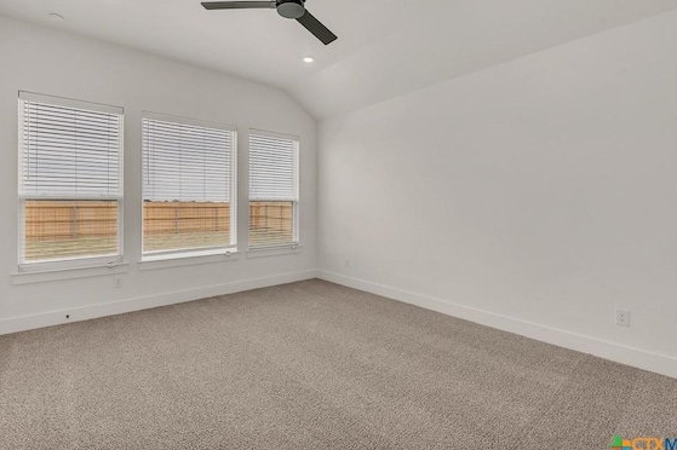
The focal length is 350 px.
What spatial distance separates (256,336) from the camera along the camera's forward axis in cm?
330

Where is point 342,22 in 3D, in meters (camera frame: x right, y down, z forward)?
(0.03, -1.89, 3.24)

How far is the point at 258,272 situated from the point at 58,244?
2.35 m

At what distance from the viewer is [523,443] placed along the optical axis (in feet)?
6.27

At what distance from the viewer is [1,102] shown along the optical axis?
3.08 metres

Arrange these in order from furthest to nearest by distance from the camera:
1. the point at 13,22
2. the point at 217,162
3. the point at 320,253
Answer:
the point at 320,253
the point at 217,162
the point at 13,22

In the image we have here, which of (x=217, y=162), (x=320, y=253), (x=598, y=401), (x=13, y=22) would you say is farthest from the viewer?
(x=320, y=253)

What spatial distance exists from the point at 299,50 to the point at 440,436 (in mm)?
3722

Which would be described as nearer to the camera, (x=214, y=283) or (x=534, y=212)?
(x=534, y=212)

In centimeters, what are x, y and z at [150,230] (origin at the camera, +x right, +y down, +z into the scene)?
(-222, 6, 409)

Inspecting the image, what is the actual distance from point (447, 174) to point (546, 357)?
2.00 meters

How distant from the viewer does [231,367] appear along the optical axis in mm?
2706

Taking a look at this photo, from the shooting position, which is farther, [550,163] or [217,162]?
[217,162]

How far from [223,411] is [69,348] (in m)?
1.76

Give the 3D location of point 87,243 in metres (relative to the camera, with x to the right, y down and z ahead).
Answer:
(-2.65, 0.20, 3.65)

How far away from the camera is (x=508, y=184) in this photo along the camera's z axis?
3.53m

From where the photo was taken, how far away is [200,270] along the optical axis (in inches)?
176

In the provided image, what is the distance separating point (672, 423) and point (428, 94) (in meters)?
3.43

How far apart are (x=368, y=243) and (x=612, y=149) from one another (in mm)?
2847

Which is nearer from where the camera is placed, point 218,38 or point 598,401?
point 598,401

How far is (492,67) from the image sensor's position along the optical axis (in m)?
3.54

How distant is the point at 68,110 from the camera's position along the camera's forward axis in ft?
11.3

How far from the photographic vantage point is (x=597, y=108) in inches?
116
